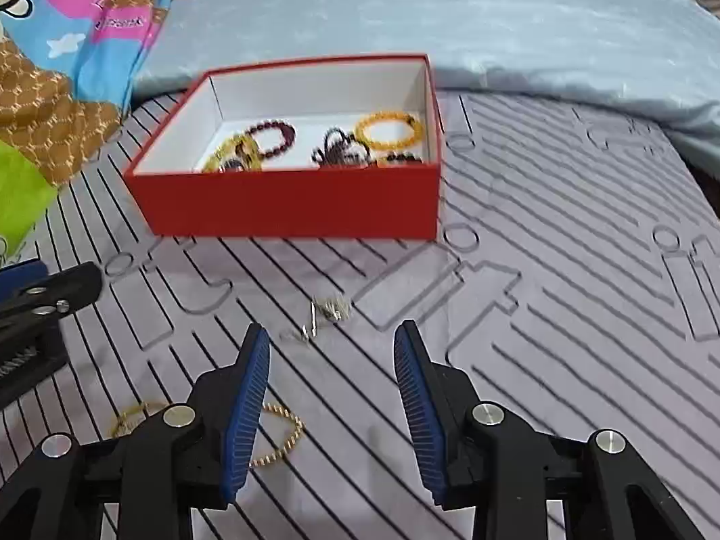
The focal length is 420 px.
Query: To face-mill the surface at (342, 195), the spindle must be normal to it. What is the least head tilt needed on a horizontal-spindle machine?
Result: 0 degrees
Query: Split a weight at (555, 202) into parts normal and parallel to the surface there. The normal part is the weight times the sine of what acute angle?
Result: 90 degrees
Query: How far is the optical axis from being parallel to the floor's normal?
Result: 38 degrees
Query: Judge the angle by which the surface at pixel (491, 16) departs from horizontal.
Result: 1 degree
